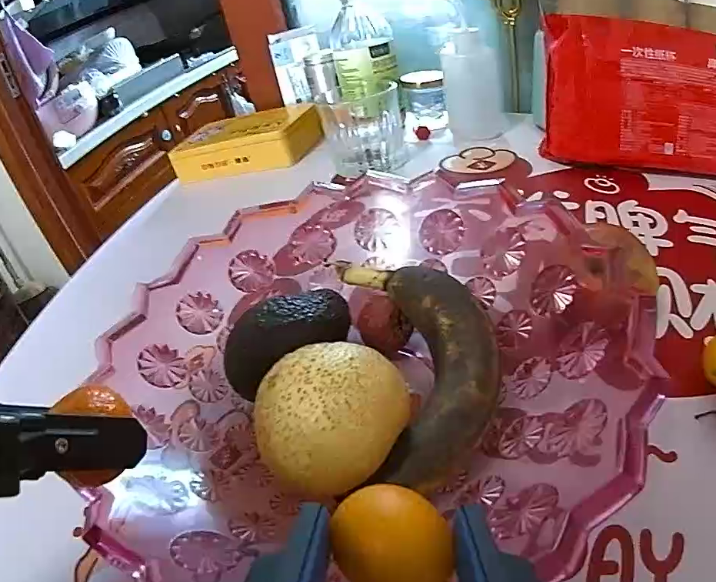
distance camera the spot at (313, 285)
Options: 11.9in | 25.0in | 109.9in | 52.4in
11.9in
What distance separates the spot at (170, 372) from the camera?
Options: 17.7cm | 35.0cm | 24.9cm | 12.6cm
24.9cm
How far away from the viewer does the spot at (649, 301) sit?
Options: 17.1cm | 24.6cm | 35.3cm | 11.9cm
17.1cm
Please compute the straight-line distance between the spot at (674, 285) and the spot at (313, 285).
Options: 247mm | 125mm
247mm
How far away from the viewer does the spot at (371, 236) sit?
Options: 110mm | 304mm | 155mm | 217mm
304mm
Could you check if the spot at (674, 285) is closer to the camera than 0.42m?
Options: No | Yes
Yes
